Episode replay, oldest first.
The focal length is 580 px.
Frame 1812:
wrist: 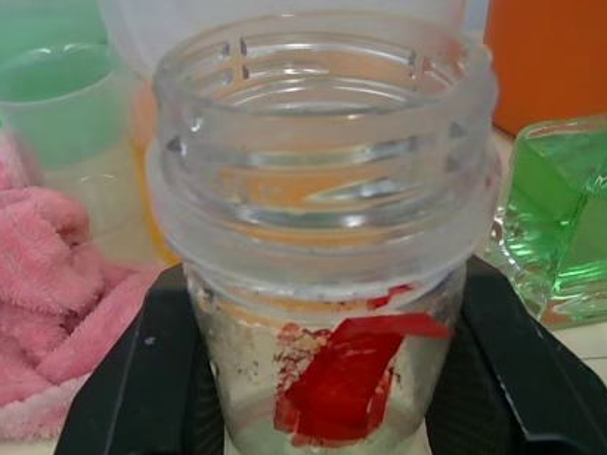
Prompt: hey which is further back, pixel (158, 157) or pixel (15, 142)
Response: pixel (15, 142)

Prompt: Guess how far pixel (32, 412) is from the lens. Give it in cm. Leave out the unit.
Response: 22.8

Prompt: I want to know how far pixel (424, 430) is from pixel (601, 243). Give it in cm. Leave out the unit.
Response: 22.0

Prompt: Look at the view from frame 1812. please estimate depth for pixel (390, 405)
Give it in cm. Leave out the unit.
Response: 6.9

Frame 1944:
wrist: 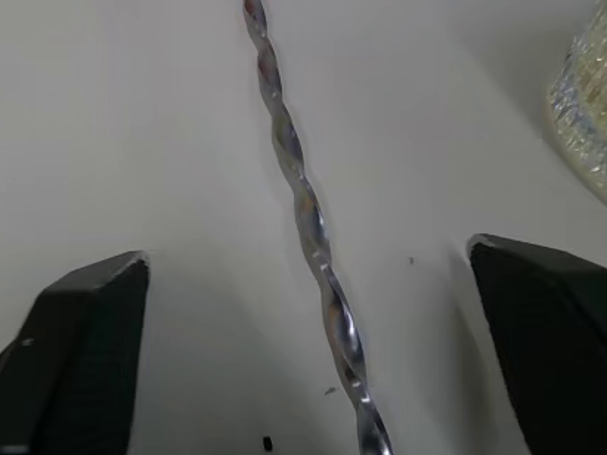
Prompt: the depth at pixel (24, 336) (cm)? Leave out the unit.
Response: 6.7

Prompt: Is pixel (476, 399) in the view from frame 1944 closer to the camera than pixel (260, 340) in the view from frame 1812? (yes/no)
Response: No

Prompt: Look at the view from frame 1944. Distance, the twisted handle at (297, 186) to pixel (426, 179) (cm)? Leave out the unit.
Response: 2.8

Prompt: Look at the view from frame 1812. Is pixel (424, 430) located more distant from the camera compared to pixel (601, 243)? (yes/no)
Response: No

